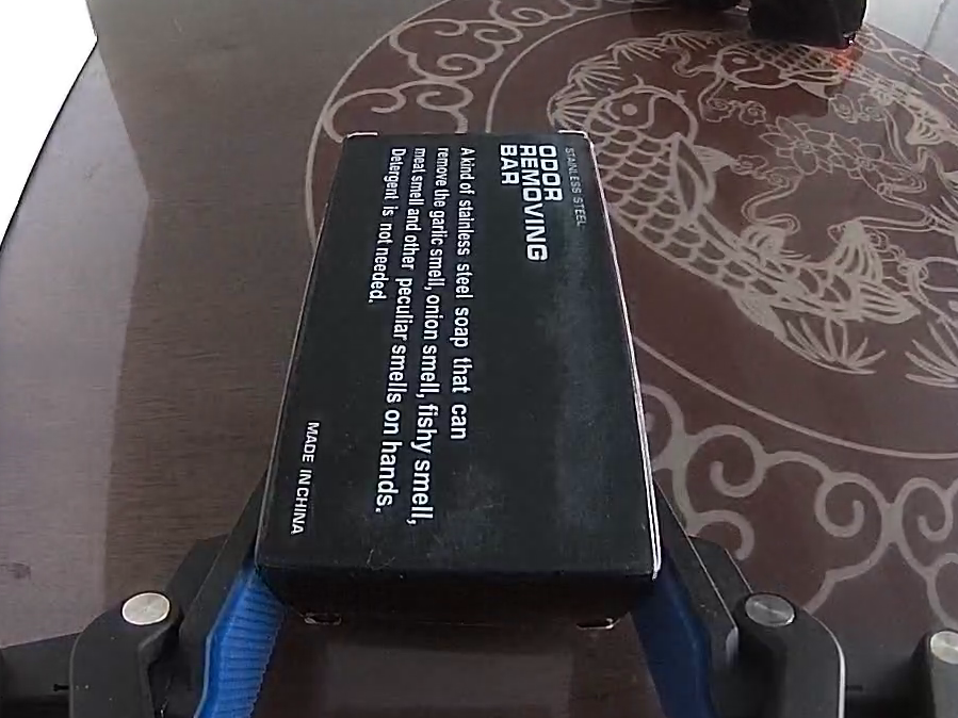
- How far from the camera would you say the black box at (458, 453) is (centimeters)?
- Around 9.7 centimeters.
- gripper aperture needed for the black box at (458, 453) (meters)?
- Around 0.056 meters.
